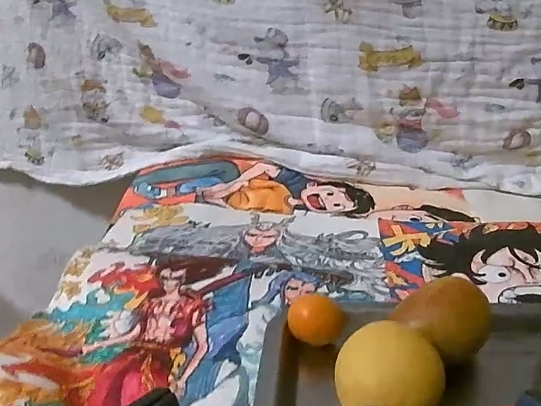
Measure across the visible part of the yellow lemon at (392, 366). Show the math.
Physical size: about 5.6 cm
Opposite edges: (336, 361), (445, 372)
Size in the image = sqrt((445 - 336)^2 + (372 - 361)^2) = 110 px
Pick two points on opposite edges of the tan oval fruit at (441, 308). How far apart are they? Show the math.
Physical size: about 5.2 cm
Opposite edges: (417, 289), (484, 344)
Size in the image = sqrt((484 - 417)^2 + (344 - 289)^2) = 87 px
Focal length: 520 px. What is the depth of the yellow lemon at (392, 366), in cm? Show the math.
Depth = focal length * physical size / size in the image = 520 * 5.6 / 110 = 26.5 cm
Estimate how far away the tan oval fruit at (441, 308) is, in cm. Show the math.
Depth = focal length * physical size / size in the image = 520 * 5.2 / 87 = 31.1 cm
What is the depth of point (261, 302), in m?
0.368
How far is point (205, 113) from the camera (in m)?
0.581
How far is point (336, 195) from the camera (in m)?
0.573
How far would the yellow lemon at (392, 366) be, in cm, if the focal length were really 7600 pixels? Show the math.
Depth = focal length * physical size / size in the image = 7600 * 5.6 / 110 = 386.9 cm
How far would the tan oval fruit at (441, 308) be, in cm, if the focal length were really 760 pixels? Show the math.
Depth = focal length * physical size / size in the image = 760 * 5.2 / 87 = 45.4 cm
